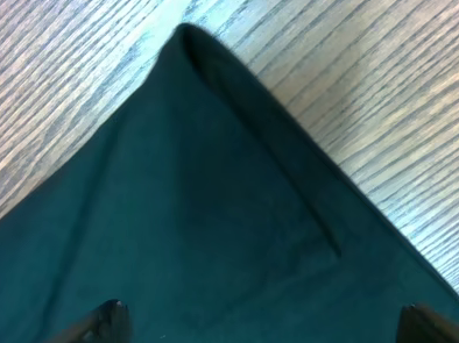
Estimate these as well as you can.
- TCP lateral offset to the dark fabric at column 200, row 220 (inches; positive means right): -1.5
- lens-to-dark fabric at column 200, row 220 distance (inches): 9.0
